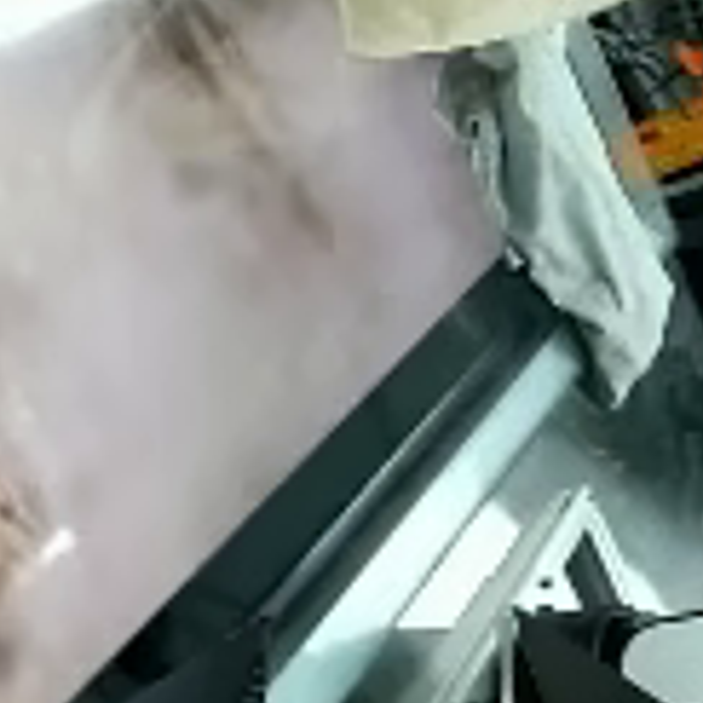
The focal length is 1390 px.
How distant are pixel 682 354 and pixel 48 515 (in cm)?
73.9

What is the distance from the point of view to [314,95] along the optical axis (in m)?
0.842

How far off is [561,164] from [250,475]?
0.379 meters

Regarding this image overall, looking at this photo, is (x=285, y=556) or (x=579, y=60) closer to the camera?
(x=285, y=556)

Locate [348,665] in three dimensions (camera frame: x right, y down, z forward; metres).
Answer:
(-0.002, 0.172, 0.747)

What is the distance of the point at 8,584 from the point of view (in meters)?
0.574

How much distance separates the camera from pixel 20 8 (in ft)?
2.163

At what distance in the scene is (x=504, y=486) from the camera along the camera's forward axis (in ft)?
3.015

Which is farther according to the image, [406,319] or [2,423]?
[406,319]

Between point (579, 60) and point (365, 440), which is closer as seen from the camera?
point (365, 440)

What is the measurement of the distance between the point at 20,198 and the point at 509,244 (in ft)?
1.437

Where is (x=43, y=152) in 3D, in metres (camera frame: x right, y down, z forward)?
(-0.142, -0.091, 0.648)

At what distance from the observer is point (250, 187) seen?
0.771m

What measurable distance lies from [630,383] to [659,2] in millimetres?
2332

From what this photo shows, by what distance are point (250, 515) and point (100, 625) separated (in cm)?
12.7

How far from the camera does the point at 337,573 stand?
2.490 ft

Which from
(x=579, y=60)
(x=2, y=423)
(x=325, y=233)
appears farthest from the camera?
(x=579, y=60)

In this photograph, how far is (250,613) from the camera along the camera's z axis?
695mm

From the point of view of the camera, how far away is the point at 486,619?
85.1cm

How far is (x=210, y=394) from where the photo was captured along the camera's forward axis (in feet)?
2.308

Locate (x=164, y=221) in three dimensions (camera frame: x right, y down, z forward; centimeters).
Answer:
(-9.4, -6.5, 70.5)

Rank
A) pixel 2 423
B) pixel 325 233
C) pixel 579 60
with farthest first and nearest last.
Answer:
pixel 579 60 > pixel 325 233 > pixel 2 423

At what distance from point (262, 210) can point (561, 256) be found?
0.306m
